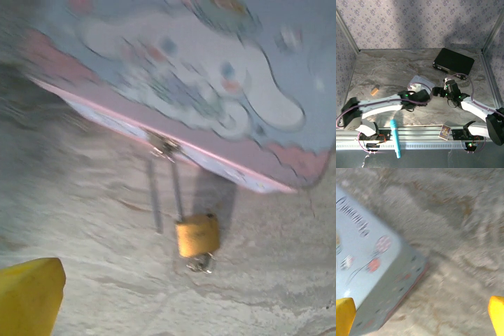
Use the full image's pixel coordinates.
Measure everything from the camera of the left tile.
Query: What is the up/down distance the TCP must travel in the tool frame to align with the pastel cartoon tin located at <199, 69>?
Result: 0.056 m up.
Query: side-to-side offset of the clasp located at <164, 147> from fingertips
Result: 0.023 m to the left.
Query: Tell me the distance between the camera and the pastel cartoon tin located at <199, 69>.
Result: 0.147 m.
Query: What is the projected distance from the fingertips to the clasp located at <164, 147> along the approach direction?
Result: 0.098 m.
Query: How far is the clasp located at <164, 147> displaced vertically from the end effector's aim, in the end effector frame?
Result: 0.007 m up.
